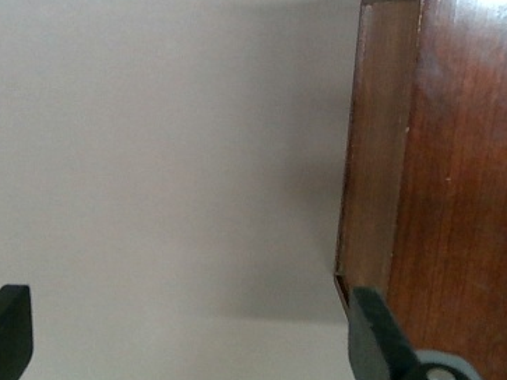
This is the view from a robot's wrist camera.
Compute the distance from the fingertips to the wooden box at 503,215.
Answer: 36.0 cm
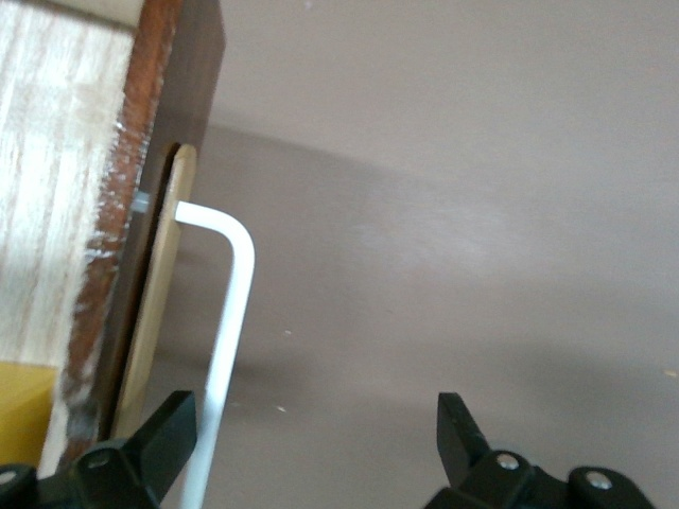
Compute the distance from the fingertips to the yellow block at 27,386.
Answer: 10.8 cm
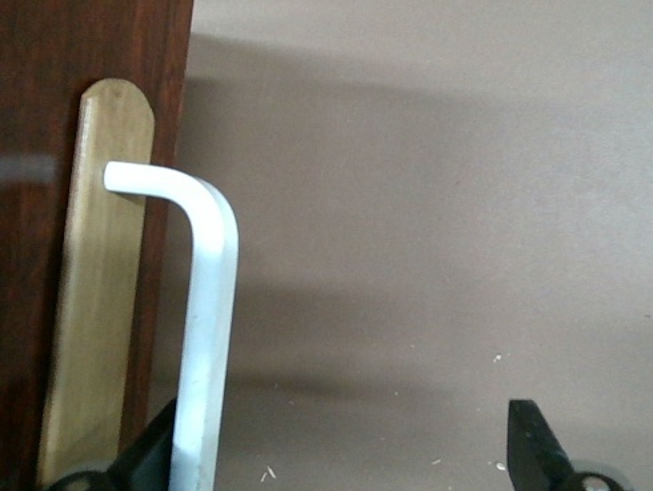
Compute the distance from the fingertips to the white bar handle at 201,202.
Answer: 8.7 cm
